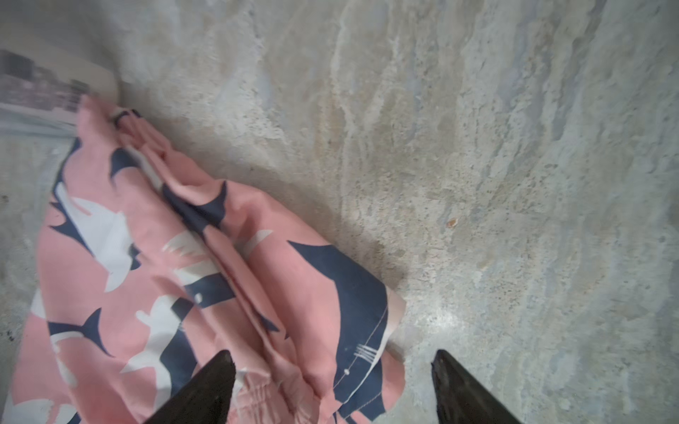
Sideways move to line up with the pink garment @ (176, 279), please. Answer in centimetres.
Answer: left: 8.1 centimetres
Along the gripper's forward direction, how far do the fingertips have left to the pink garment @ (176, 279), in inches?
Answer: 1.7 inches
